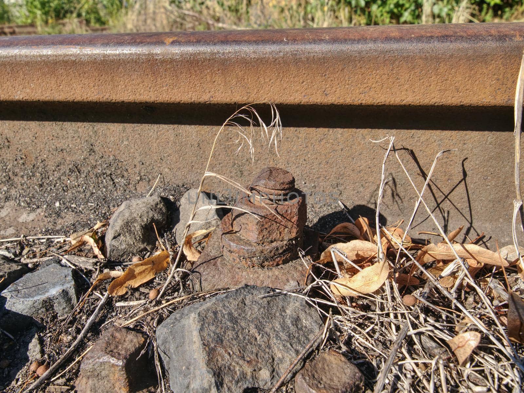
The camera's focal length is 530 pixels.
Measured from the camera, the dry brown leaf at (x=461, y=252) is 0.29 m away.
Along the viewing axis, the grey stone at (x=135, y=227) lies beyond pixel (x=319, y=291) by 0.04 m.
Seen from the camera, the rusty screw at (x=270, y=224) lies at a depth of 0.28 m.
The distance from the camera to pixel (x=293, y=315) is 0.26 m.
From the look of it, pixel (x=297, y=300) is 0.27 m from the camera.
